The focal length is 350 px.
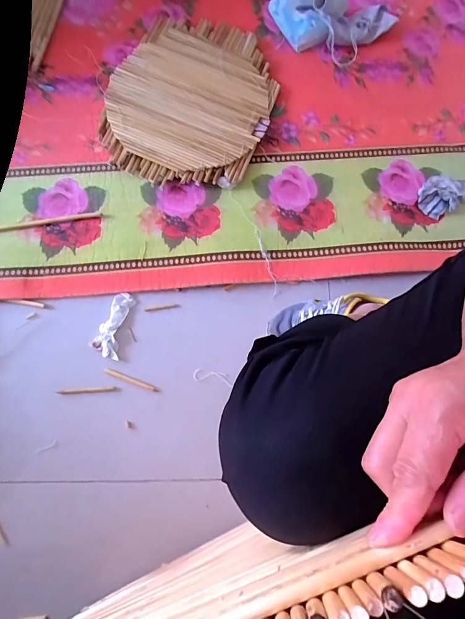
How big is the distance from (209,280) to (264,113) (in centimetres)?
36.9

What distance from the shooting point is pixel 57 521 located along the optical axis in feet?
1.894

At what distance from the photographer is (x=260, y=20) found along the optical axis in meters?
0.801

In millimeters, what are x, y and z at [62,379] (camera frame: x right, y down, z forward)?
(-303, 125, 629)

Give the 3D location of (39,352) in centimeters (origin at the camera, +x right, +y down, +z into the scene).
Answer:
(-35.0, 7.8, 64.3)

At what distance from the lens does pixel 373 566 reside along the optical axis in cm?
17.1

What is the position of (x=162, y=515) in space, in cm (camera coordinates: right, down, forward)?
(-11.6, 34.2, 58.7)

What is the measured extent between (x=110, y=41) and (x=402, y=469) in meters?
0.970

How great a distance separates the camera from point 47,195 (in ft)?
2.295

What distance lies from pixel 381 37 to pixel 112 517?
1096 mm

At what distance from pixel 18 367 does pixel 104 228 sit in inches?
11.74

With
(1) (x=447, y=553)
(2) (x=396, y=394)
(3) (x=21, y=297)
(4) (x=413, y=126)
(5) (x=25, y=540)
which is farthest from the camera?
(4) (x=413, y=126)

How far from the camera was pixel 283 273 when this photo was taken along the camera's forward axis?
67.2 cm

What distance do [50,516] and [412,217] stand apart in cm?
84.6

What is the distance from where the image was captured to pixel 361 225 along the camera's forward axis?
68.9 cm

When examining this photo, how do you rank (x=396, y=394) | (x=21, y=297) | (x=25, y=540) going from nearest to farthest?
(x=396, y=394)
(x=25, y=540)
(x=21, y=297)

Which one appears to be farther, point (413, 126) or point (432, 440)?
point (413, 126)

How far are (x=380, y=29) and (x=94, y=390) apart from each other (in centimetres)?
94.5

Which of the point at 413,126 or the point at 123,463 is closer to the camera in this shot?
the point at 123,463

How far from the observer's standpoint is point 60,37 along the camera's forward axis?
78.5cm

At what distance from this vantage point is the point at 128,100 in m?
0.719

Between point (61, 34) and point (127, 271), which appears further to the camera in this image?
point (61, 34)

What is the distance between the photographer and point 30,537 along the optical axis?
571 mm
